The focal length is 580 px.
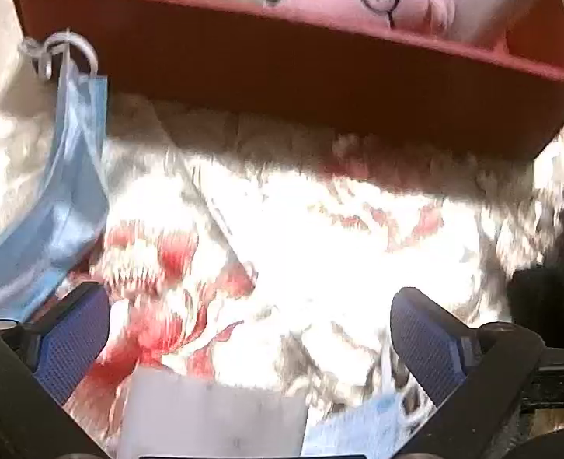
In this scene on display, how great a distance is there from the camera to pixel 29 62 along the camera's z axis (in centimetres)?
29.0

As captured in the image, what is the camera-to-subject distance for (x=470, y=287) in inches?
10.19

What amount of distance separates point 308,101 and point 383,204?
0.061 metres

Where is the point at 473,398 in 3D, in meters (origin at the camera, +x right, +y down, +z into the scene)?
(0.027, 0.024, 0.078)

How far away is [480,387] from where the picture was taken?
81mm

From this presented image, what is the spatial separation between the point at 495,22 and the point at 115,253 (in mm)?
212

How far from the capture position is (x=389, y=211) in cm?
27.3

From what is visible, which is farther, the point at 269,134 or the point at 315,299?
the point at 269,134

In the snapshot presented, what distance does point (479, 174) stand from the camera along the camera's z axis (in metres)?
0.289

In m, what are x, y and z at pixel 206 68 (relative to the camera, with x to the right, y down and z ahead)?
(-0.036, -0.075, 0.266)

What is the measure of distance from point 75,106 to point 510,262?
0.211m

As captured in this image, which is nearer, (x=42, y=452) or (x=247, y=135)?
(x=42, y=452)

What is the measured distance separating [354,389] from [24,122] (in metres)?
0.204

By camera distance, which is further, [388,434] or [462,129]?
[462,129]

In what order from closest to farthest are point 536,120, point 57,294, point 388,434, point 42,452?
1. point 42,452
2. point 388,434
3. point 57,294
4. point 536,120

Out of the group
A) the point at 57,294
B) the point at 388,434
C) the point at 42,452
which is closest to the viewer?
the point at 42,452

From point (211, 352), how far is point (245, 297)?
0.028 m

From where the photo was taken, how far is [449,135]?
0.935 feet

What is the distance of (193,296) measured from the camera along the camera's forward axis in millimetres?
243

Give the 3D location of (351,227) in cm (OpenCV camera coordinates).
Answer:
(3.2, -0.1, 26.7)

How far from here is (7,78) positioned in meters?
0.284

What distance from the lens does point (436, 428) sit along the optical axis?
0.072m
